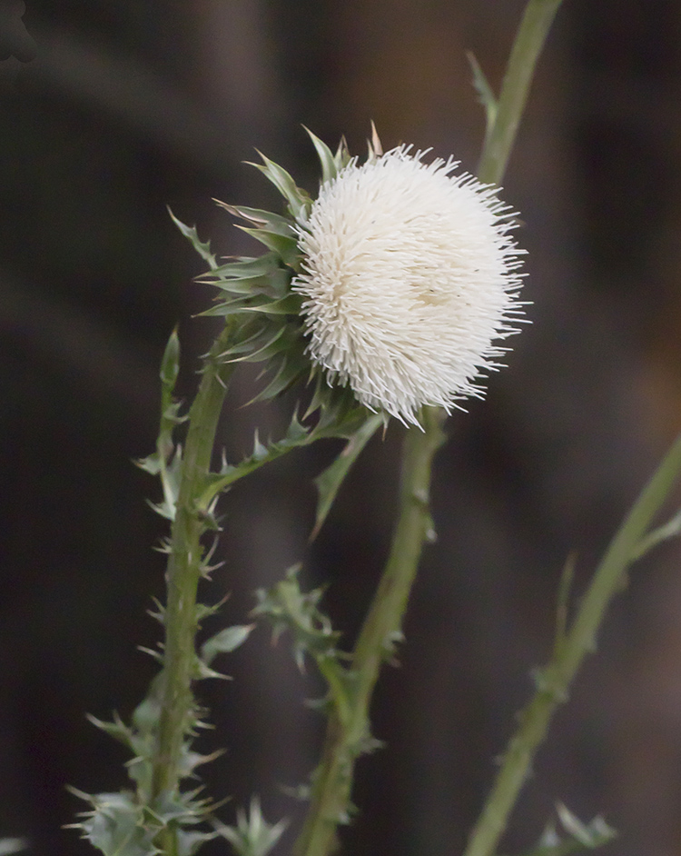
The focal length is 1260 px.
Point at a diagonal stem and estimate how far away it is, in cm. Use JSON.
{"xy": [188, 576], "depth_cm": 21.8}
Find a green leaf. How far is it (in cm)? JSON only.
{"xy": [341, 470], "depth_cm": 24.1}
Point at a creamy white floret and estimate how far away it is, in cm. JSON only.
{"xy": [408, 281], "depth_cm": 19.7}
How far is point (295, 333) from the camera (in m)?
0.206
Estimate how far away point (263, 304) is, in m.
0.203
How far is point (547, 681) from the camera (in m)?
0.285
